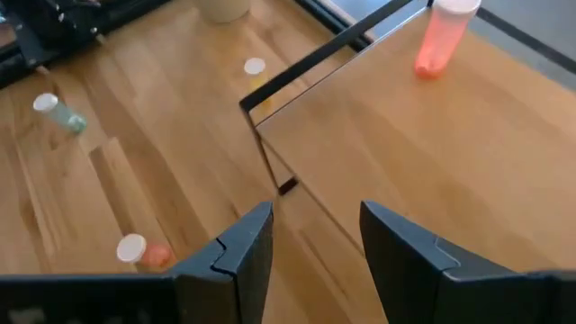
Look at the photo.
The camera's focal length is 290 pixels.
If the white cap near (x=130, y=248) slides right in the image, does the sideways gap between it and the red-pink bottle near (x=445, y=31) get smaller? Yes.
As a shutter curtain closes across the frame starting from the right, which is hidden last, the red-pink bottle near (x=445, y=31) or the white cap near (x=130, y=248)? The white cap.
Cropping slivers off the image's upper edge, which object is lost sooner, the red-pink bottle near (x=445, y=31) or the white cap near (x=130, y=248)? The red-pink bottle.
